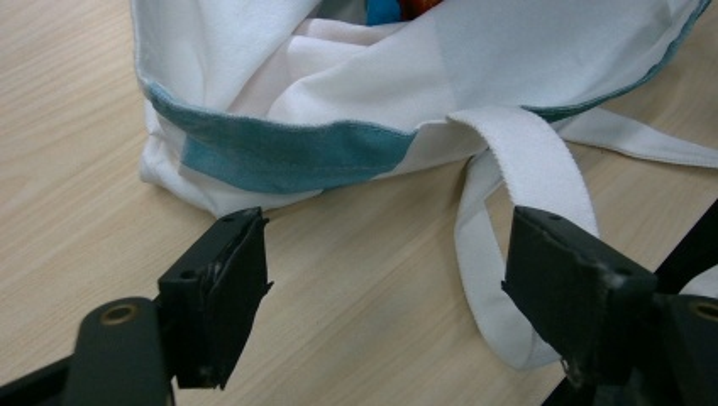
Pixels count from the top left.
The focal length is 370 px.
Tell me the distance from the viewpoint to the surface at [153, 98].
about 115 millimetres
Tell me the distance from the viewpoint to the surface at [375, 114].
about 179 millimetres
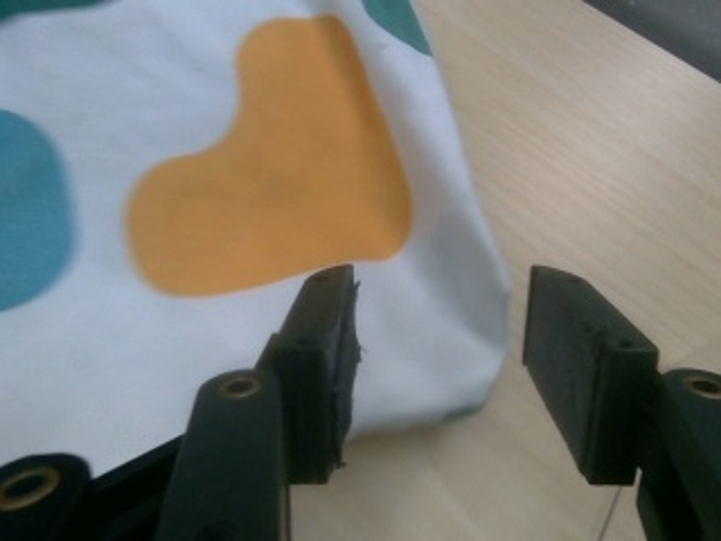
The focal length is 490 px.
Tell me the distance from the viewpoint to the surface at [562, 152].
about 286 millimetres
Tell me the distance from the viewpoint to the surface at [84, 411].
about 183 millimetres
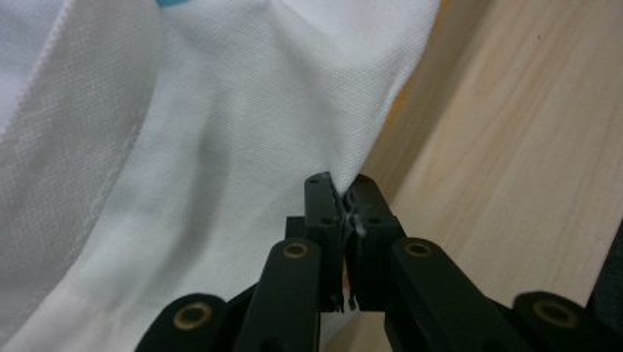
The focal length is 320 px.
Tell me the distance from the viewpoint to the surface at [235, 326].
about 62 millimetres
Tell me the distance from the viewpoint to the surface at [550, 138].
about 131 millimetres
